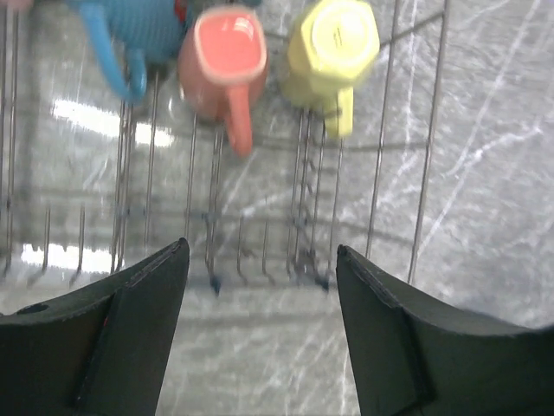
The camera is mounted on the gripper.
Find the left/right offset of the orange mug at <223, 61> relative to the tips of the gripper. (in centimetres)

3.3 cm left

Checking: how far is the orange mug at <223, 61> from my camera right now, in centimetres?

About 23.6 cm

quick check: the blue mug at <151, 28> left or right of the tool tip

Left

what's the forward distance to the blue mug at <151, 28> from the fingertips along the gripper's pointing direction
(in centimetres)

About 18.7 cm

